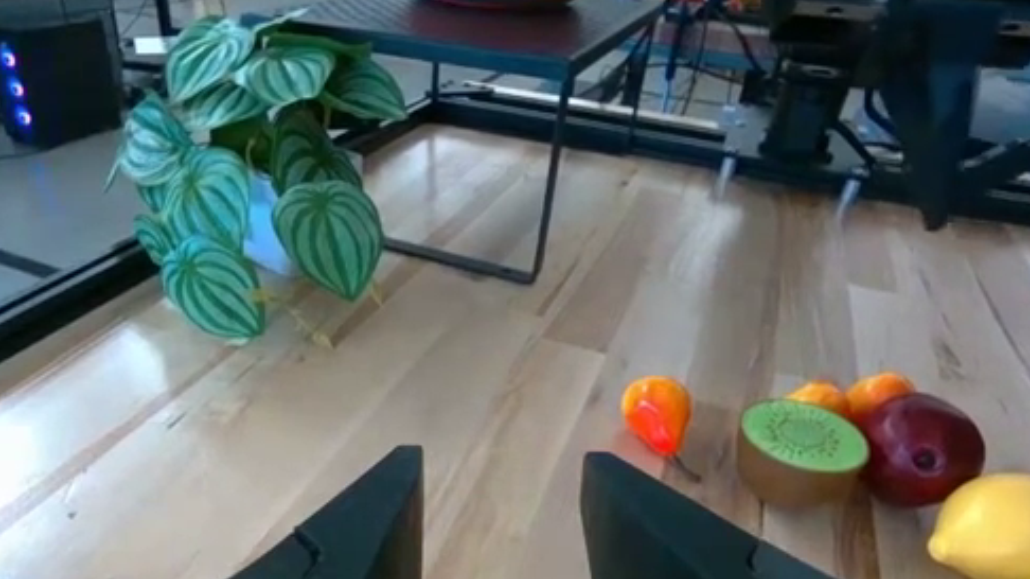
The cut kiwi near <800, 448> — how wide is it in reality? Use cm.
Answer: Close to 5.0 centimeters.
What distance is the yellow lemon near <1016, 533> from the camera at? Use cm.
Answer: Depth: 24.5 centimeters.
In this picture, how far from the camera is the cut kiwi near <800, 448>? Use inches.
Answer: About 11.0 inches.
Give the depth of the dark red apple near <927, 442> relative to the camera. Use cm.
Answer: Around 27.7 centimeters.
